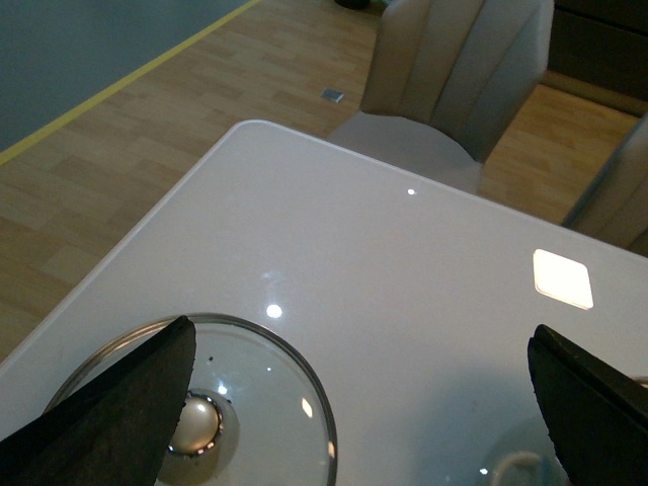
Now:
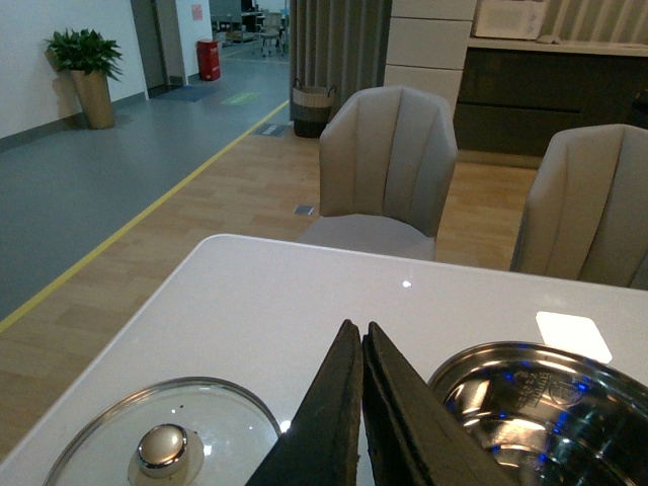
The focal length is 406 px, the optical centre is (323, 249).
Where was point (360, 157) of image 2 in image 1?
[423, 49]
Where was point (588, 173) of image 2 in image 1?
out of view
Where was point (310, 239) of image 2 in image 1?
[345, 137]
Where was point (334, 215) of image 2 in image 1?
[375, 113]
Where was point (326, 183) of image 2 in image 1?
[376, 73]
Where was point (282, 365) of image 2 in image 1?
[329, 311]
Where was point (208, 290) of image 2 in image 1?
[241, 193]
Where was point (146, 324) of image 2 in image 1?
[165, 226]
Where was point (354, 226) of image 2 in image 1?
[396, 131]
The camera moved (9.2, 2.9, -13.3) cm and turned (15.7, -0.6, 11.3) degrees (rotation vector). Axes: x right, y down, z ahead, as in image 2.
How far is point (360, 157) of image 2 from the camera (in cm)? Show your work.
Same point in image 1: (423, 49)
Lens distortion: small
Corrected for the turn = (423, 49) rotated by (-15.7, 0.6, -11.3) degrees = (391, 159)
Shift in x = 391 - 360 = 31 px
Pixels from centre = 391 - 323 = 68 px
Depth = (focal length × move right - pixels from centre × move ahead) / shift = (406 × 9.2 - 68 × (-13.3)) / 31 = (3735.2 - (-904.4)) / 31 = 4639.6 / 31 = 149.7 cm
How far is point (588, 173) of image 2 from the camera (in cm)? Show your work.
Same point in image 1: out of view, so can't triangulate
Depth ≈ 106.0 cm
